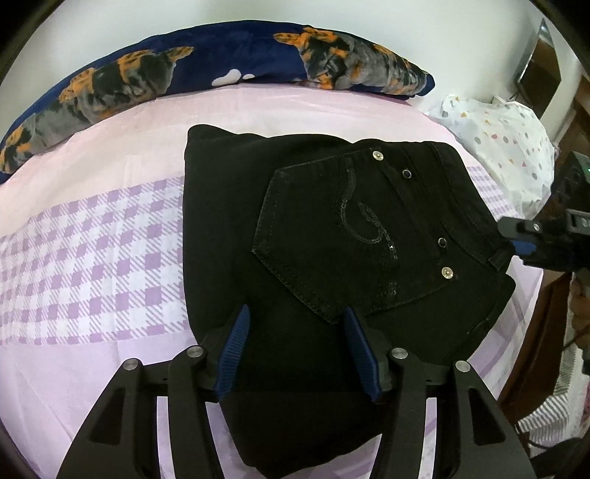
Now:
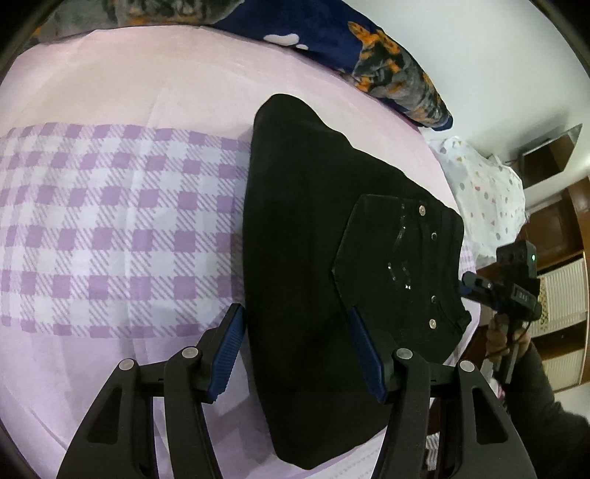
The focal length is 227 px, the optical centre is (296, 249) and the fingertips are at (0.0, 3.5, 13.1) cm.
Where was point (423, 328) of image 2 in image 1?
[432, 280]
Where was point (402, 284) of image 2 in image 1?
[372, 239]
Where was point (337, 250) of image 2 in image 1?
[255, 230]
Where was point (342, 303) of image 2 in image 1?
[276, 278]
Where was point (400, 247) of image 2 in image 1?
[354, 199]
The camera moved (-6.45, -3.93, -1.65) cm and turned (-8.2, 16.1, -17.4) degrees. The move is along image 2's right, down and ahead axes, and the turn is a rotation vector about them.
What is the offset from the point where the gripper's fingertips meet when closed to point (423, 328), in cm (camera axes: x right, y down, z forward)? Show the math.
Match in image 1: (432, 280)
Lens distortion: too large to triangulate
Estimated depth ≈ 16.7 cm
Right of the camera ≈ 11.0 cm
Down from the camera ≈ 6.9 cm
Offset = (right, down, depth) − fingertips = (11.0, 6.9, 16.7) − (0.0, 3.5, 13.1) = (11.0, 3.4, 3.6) cm
Would the fingertips close on that exact spot? no
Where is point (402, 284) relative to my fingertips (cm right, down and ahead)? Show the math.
Match in image 1: (372, 239)
Lens distortion: small
Corrected for the turn = (372, 239) rotated by (8.2, -16.1, 17.4) degrees = (311, 221)
Parallax in x = 311 − 402 = -91 px
Pixels from centre = 311 − 296 = 15 px
Depth = (focal length × move right − pixels from centre × move ahead) ÷ parallax = (227 × (-6.45) − 15 × (-1.65)) ÷ (-91) = (-1464.15 − (-24.75)) ÷ (-91) = -1439.4 ÷ (-91) = 15.8 cm
Right of the camera ≈ 8.0 cm
Down from the camera ≈ 2.7 cm
Offset = (right, down, depth) − fingertips = (8.0, 2.7, 15.8) − (0.0, 3.5, 13.1) = (8.0, -0.8, 2.7) cm
Would the fingertips close on that exact spot? no
